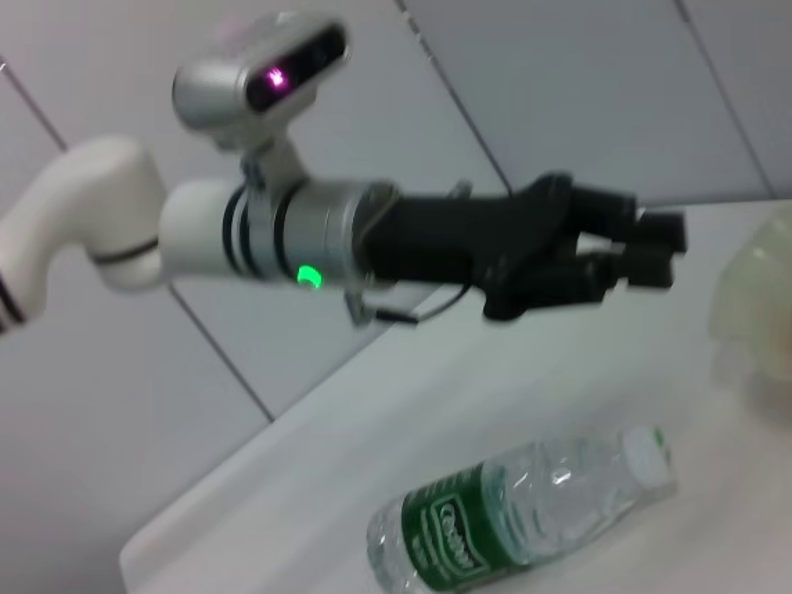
### What does the white cap measure across?
2.2 centimeters

### How long do you think the white cap is?
3.2 centimeters

### depth of the bottle
44.6 centimeters

### I need the actual distance from the white cap at column 647, row 456 to the bottle at column 536, row 501, not the on-screen one.
6.3 centimeters

